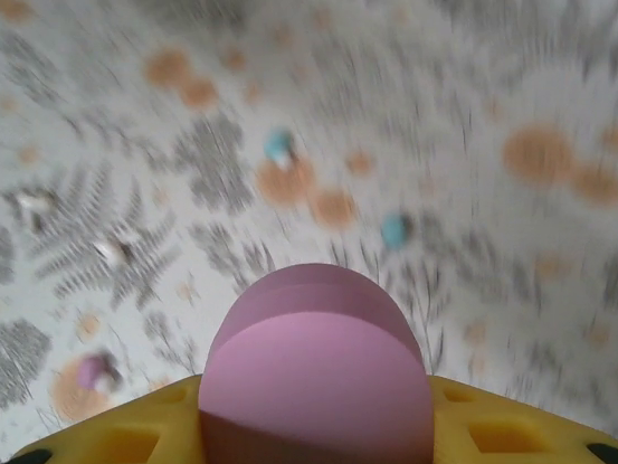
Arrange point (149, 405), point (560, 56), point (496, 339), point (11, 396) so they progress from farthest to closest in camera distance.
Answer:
point (560, 56), point (11, 396), point (496, 339), point (149, 405)

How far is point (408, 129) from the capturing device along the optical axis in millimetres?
313

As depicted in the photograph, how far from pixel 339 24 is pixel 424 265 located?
209 millimetres

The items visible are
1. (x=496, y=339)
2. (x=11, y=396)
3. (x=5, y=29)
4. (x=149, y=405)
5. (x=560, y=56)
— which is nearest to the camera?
(x=149, y=405)

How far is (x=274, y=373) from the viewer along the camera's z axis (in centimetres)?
7.3

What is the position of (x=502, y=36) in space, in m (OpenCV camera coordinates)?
(0.147, -0.149, 0.329)

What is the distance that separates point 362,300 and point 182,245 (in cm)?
24.7

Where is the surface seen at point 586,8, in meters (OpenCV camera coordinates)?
(0.211, -0.170, 0.327)

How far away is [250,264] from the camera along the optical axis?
0.295m

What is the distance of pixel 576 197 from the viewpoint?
0.924 ft

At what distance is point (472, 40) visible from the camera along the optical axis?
33.0 cm

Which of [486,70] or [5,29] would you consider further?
[5,29]

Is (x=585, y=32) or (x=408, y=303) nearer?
(x=408, y=303)

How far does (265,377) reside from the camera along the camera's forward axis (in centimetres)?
7.3

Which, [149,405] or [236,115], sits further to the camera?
[236,115]

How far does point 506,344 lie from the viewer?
0.259 m

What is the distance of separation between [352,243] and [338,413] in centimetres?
22.0

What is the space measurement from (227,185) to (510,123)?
205 millimetres

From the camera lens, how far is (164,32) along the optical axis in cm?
37.2

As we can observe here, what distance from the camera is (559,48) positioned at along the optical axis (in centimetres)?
31.9

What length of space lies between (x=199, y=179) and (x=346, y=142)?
11.1cm

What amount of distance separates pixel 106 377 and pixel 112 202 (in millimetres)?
125

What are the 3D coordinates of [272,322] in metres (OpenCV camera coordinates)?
(-0.006, 0.015, 0.071)
